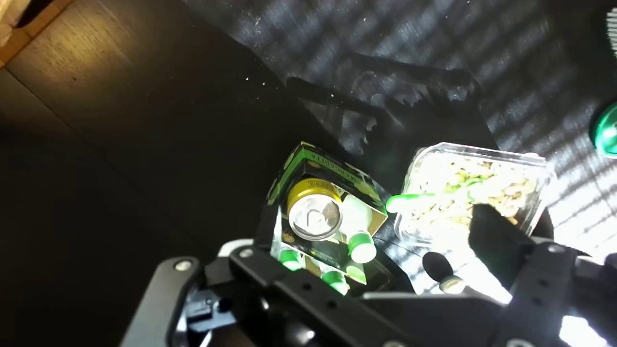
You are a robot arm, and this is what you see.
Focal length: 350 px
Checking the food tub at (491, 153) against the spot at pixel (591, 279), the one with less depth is the spot at pixel (591, 279).
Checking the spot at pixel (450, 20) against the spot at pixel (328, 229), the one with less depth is the spot at pixel (328, 229).
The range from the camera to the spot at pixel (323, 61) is 0.43 m.
